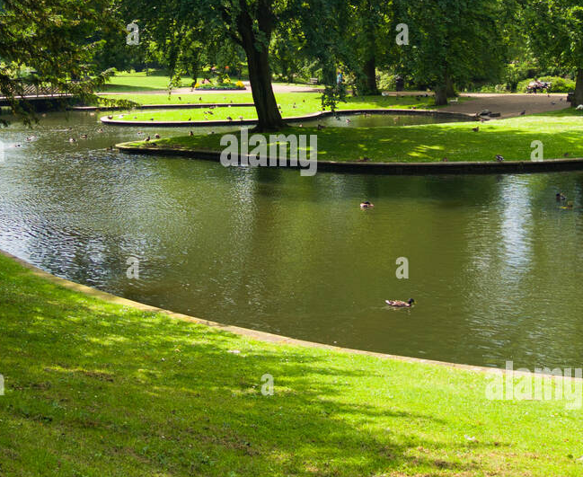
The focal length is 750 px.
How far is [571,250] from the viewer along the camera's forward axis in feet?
63.8

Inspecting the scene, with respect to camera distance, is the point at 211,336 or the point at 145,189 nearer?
the point at 211,336

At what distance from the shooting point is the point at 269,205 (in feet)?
82.5

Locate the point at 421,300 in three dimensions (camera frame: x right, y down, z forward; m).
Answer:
(2.69, 1.27, 15.83)

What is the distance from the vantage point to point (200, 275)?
1765 cm

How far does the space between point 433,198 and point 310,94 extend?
46.0m

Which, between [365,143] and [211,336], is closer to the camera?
[211,336]

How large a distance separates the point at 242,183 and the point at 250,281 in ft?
40.7

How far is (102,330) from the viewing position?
12.6 m

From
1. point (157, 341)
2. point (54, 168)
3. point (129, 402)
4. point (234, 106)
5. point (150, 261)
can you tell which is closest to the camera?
point (129, 402)

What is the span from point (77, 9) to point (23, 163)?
23399mm

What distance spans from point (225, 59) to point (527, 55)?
27.0m

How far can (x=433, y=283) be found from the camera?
16.9 metres

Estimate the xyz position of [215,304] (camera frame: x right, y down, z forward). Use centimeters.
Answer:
(-159, 136, 1562)

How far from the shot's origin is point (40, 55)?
43.0 feet

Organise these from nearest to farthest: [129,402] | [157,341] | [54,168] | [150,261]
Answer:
[129,402] < [157,341] < [150,261] < [54,168]

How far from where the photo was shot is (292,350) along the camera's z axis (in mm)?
12472

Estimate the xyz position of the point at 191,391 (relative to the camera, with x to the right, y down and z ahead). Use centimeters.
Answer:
(-131, 198, 994)

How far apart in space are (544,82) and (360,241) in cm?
5818

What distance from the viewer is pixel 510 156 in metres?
32.5

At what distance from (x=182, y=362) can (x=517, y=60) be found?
226ft

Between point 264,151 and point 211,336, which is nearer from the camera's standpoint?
point 211,336

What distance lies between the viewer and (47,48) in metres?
13.2
